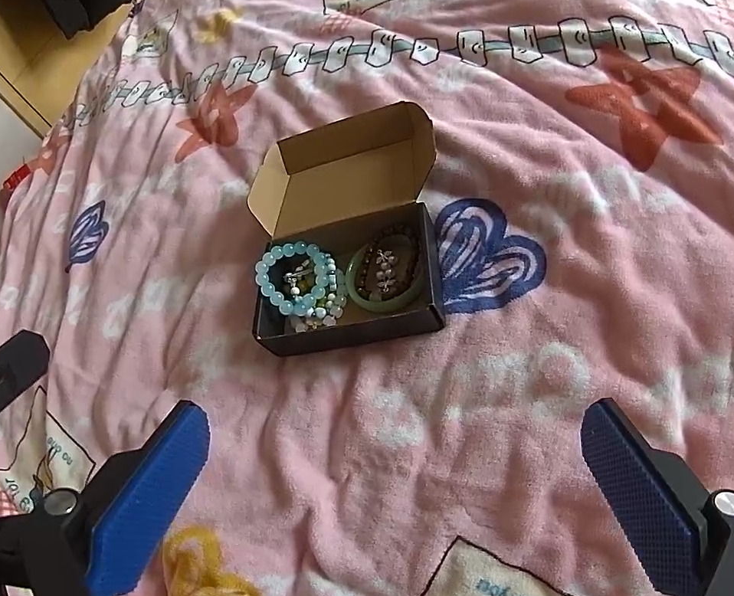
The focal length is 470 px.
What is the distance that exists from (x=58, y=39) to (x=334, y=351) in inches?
76.86

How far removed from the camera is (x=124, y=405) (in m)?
0.43

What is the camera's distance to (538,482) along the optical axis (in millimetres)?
285

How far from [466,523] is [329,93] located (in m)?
0.48

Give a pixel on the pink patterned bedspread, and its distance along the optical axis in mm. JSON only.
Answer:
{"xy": [693, 264], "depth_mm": 300}

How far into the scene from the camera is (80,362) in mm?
473

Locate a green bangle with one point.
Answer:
(387,298)

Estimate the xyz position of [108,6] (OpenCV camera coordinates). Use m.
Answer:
(-1.047, -1.129, 1.397)

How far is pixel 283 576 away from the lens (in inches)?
12.46

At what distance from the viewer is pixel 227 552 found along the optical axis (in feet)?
1.06

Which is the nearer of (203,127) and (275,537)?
(275,537)

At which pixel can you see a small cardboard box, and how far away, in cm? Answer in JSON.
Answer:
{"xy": [269, 335], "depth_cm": 39.1}

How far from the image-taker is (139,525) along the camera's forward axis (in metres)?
0.08

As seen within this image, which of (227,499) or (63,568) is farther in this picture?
(227,499)

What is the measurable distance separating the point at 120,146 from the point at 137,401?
0.45 metres

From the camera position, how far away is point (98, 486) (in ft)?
0.26

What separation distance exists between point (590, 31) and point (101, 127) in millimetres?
775

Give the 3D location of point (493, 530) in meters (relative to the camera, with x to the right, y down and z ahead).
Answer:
(0.083, 0.159, 0.285)

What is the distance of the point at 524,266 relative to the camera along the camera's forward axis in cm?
36.1

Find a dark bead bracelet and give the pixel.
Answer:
[398,246]

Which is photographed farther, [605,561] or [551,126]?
[551,126]
